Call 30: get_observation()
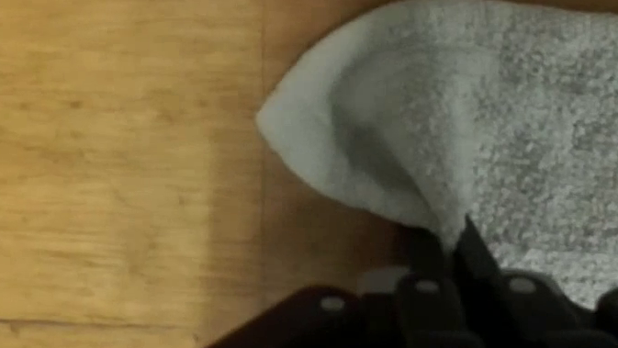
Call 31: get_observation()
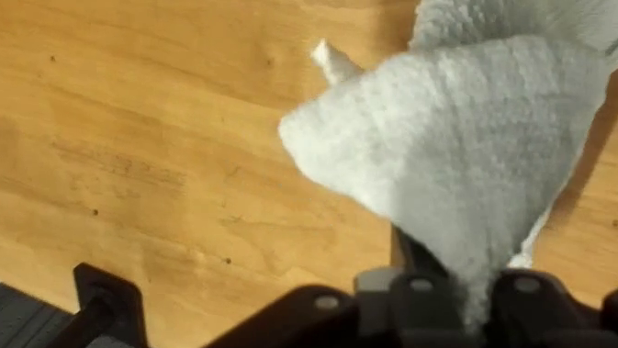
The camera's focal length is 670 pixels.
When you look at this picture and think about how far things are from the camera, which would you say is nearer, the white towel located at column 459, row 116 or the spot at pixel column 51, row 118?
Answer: The white towel located at column 459, row 116
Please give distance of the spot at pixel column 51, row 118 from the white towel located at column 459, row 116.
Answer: 0.496 m
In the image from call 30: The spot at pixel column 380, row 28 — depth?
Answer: 0.153 m
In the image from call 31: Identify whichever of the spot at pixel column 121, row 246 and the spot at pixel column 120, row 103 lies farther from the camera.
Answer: The spot at pixel column 121, row 246
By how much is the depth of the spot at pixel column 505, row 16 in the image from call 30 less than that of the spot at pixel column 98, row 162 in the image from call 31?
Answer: 0.423 m
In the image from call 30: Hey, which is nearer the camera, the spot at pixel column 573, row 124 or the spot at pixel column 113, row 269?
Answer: The spot at pixel column 573, row 124
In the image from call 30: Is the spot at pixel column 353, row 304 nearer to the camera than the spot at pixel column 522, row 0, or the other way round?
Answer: The spot at pixel column 353, row 304
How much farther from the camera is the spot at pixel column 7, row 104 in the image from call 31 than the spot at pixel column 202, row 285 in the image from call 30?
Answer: 0.410 m
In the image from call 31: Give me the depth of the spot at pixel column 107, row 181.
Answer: 0.582 m
